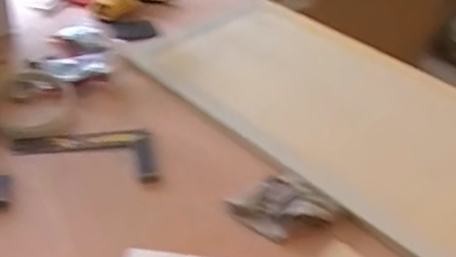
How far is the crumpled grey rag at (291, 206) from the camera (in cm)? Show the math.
Edges: (226, 200), (342, 212)
Actual size ≈ 18.5 cm
Size in pixels = √((342 − 226)² + (212 − 200)²) = 117 px
Focal length ≈ 540 px
Depth = focal length × actual size ÷ size in pixels = 540 × 18.5 ÷ 117 = 85.4 cm
